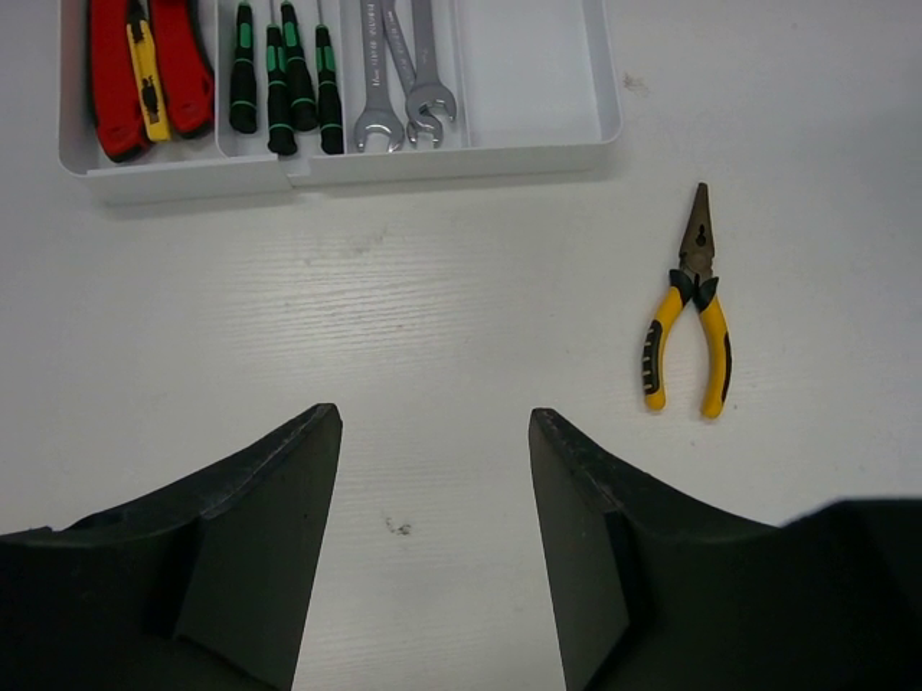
If the gripper were lined up over the yellow pliers seen at (x=693, y=281) but meant to reach the silver wrench seen at (x=379, y=118), which way should it shift in the image, left or right?
Left.

If you spun the picture half a turn, which of the silver wrench seen at (x=379, y=118) or the yellow pliers seen at (x=693, y=281) would sit higher in the frame?
The yellow pliers.

If the photo is flipped horizontally, on which side of the silver wrench seen at (x=379, y=118) would the yellow pliers seen at (x=693, y=281) appear: left or right?
Left.

